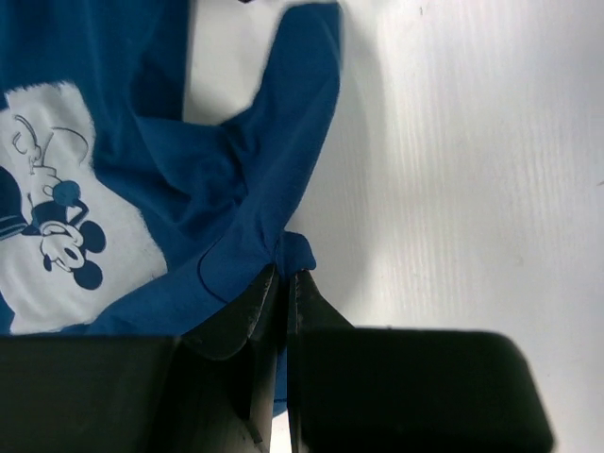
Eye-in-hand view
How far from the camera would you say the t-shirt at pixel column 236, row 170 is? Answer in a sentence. Looking through the camera, the t-shirt at pixel column 236, row 170 is about 0.228 m away.
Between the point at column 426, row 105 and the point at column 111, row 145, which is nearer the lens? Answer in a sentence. The nearer to the camera, of the point at column 111, row 145 and the point at column 426, row 105, is the point at column 426, row 105.
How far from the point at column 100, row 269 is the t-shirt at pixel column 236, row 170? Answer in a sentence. The 3D distance between the t-shirt at pixel column 236, row 170 and the point at column 100, row 269 comes to 0.152 m.
